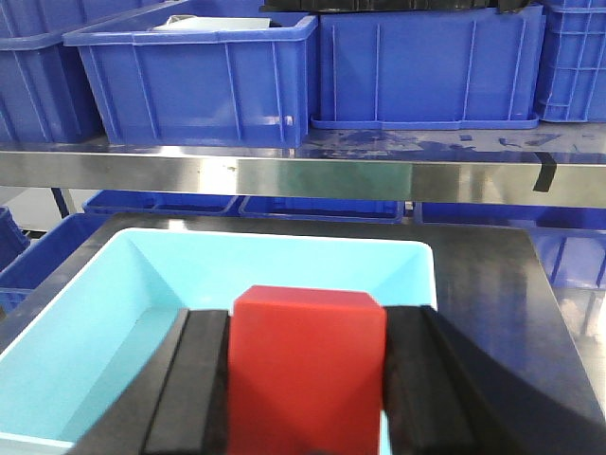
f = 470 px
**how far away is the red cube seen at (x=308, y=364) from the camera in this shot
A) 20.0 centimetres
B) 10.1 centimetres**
B)

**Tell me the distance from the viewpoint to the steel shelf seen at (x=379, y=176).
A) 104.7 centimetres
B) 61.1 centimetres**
B)

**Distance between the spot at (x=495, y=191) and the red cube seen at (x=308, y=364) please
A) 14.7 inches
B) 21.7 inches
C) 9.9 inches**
B)

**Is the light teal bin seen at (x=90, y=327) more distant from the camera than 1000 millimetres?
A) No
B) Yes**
A)

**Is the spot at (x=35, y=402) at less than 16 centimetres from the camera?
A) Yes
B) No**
B)

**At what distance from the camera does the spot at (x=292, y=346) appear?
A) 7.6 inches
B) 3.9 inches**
B)

